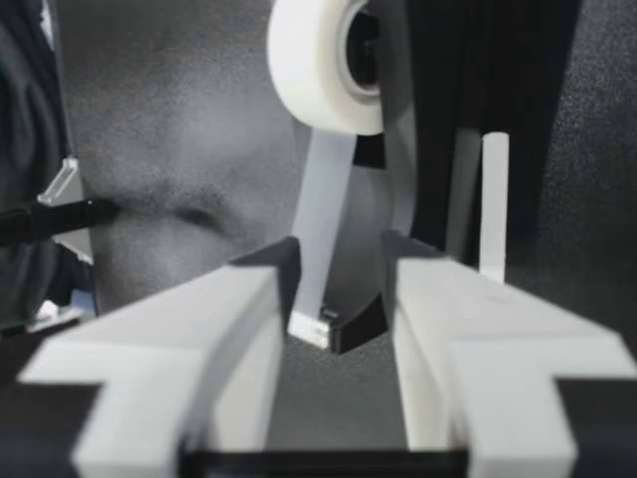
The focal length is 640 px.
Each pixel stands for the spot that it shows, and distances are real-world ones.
1. What is the distance between the spot at (96,305) and the spot at (515,115), measured point to point? Roughly is fine. Tell me briefly.
35 cm or so.
2. Distance from camera to the spot at (72,226): does it exceed 70 cm? (yes/no)
no
3. Is the spot at (515,115) set back farther from the camera than the spot at (96,305)? (yes/no)
no
4. What depth does the camera see the spot at (419,66) at? Roughly is fine. Tell me briefly.
18 cm, roughly.
5. How much more depth does the spot at (198,241) have than the spot at (284,106)? Roughly is fine. Tell me briefly.
7 cm farther.
6. depth of the spot at (547,66)
Roughly is fine. Tell me briefly.
It's roughly 19 cm from the lens.
